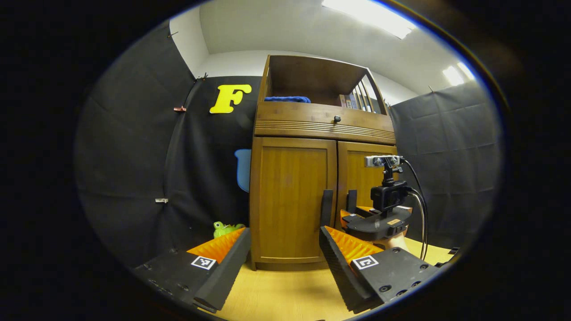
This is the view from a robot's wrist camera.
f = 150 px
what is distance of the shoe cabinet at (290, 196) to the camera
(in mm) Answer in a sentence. The depth is 440 millimeters.
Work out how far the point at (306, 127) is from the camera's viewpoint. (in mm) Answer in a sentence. It's roughly 467 millimeters from the lens.
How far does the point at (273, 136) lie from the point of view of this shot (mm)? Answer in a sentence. It's 470 millimeters away.
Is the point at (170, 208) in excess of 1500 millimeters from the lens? No
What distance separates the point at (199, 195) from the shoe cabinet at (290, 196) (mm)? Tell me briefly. About 675 millimeters, straight-line.
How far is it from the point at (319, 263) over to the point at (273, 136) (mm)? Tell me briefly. Approximately 600 millimeters.
